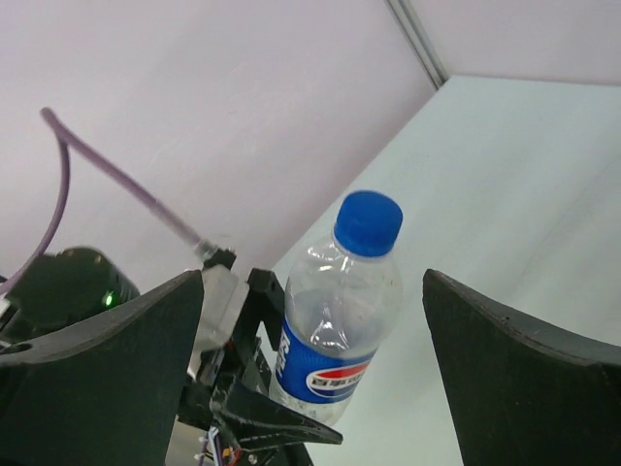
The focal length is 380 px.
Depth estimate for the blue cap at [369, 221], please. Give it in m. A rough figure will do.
0.17 meters.

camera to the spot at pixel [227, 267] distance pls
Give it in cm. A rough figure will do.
23 centimeters.

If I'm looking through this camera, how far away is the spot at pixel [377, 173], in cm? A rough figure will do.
82 centimeters.

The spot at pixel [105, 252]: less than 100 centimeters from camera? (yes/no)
Yes.

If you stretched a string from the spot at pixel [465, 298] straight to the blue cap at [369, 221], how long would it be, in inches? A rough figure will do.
3 inches.

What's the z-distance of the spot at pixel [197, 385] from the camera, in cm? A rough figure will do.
24 centimeters.

